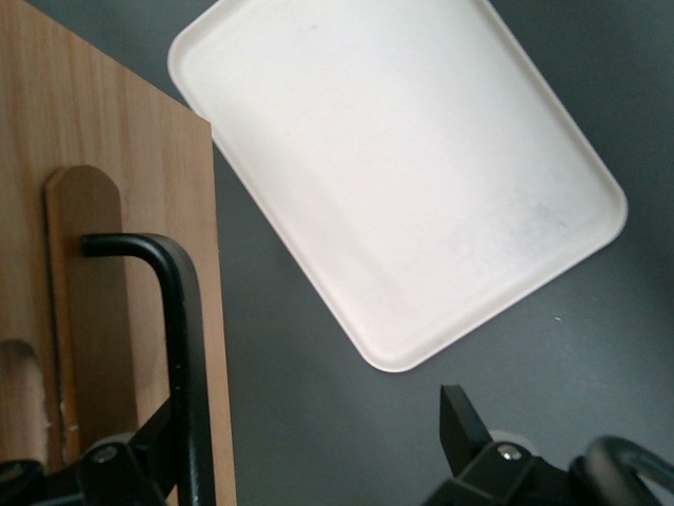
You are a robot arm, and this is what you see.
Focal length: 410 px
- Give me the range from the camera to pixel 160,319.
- 17.2 cm
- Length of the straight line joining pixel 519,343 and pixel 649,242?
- 14.3 cm
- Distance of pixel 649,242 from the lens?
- 35.5 cm
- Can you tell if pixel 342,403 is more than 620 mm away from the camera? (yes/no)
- No
